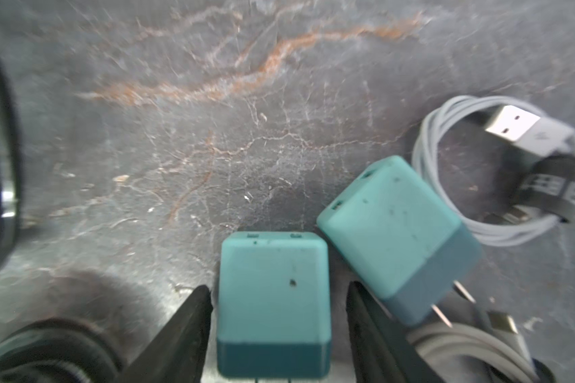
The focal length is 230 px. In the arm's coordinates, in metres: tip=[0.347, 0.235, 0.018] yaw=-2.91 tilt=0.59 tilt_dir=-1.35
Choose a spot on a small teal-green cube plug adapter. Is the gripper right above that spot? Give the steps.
Small teal-green cube plug adapter: at (272, 271)
Spot straight below the gripper: (277, 303)
Offset right in the image ~ -0.002 m
Offset up in the image ~ 0.016 m
Image right, in the arm's axes = (cos(yaw), sin(yaw)) = (cos(-2.91), sin(-2.91)) = (-0.973, -0.230)
Image up, in the arm's axes = (-sin(yaw), cos(yaw)) = (0.230, -0.973)
Move = offset right * image right + offset up * image up = -0.002 * (-0.973, -0.230) + 0.016 * (0.230, -0.973) = (0.006, -0.015) m
New position = tip + move = (0.347, 0.235) + (0.006, -0.015) = (0.353, 0.220) m
Distance to move = sqrt(0.006**2 + (-0.015)**2) = 0.016 m
Lined up (within 0.02 m)? 0.016 < 0.02, so yes
